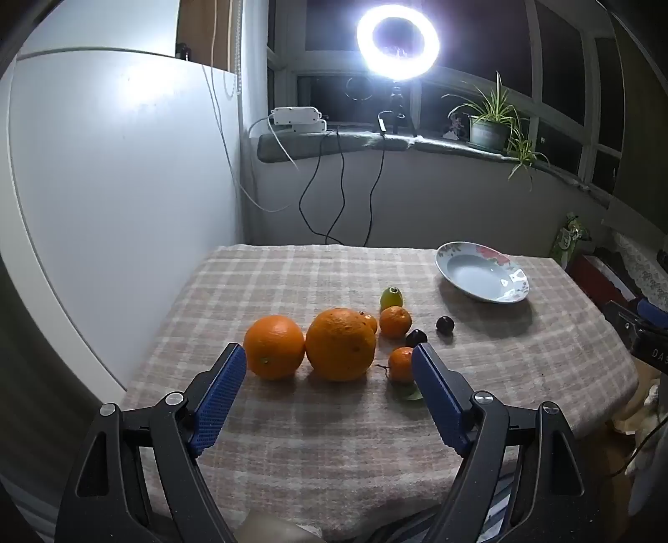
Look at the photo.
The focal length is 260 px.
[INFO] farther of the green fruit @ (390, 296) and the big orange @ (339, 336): green fruit
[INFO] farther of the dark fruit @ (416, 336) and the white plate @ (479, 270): white plate
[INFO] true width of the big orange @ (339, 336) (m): 0.068
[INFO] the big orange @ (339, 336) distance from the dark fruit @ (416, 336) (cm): 10.7
